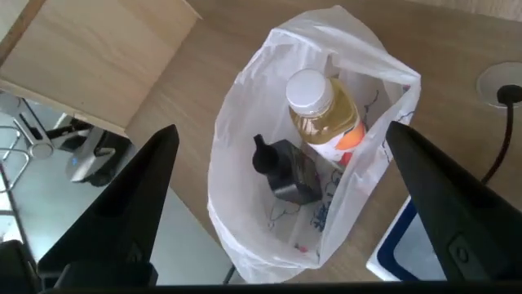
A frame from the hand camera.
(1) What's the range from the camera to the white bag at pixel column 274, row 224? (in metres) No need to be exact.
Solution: 0.39 m
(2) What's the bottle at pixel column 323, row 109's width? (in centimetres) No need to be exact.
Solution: 6 cm
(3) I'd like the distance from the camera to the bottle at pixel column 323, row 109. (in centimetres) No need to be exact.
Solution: 24 cm
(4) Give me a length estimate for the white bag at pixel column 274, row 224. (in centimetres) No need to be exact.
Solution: 35 cm
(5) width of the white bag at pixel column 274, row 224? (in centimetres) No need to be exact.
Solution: 25 cm
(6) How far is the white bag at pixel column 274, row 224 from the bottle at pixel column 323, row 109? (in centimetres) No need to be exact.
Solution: 21 cm
